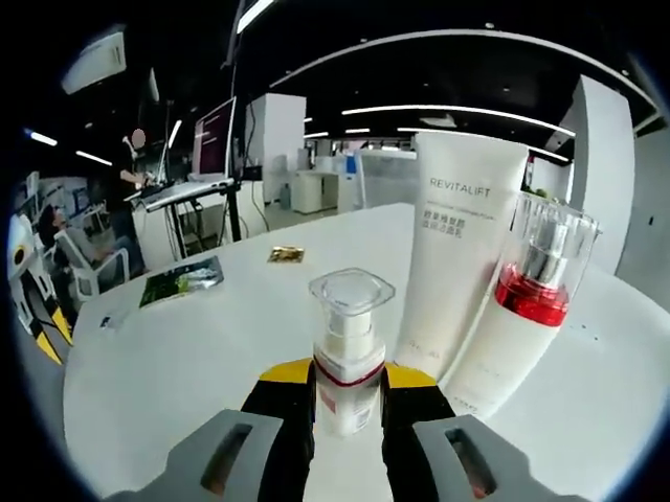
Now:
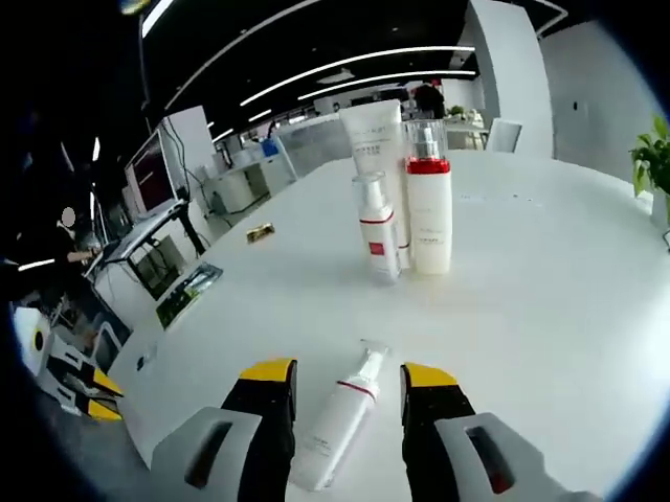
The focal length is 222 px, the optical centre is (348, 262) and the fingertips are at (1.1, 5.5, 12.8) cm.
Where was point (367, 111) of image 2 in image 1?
[467, 147]
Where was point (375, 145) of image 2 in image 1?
[458, 218]
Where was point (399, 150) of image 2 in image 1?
[497, 244]
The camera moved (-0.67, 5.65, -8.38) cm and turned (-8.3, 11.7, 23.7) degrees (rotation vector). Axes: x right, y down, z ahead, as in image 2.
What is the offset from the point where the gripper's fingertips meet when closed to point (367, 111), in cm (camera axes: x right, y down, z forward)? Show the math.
Match in image 1: (467, 147)
Lens distortion: too large to triangulate
Depth ≈ 16.2 cm
Right of the camera ≈ 1.7 cm
Down from the camera ≈ -13.3 cm
From the fingertips = (right, down, depth) - fingertips = (1.7, -13.3, 16.2) - (1.1, 5.5, 12.8) = (0.6, -18.8, 3.4) cm
Between the fingers? no
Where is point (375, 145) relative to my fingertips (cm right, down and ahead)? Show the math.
Match in image 1: (458, 218)
Lens distortion: too large to triangulate
Depth ≈ 17.8 cm
Right of the camera ≈ 2.4 cm
Down from the camera ≈ -10.4 cm
From the fingertips = (right, down, depth) - fingertips = (2.4, -10.4, 17.8) - (1.1, 5.5, 12.8) = (1.3, -15.9, 5.0) cm
Between the fingers? no
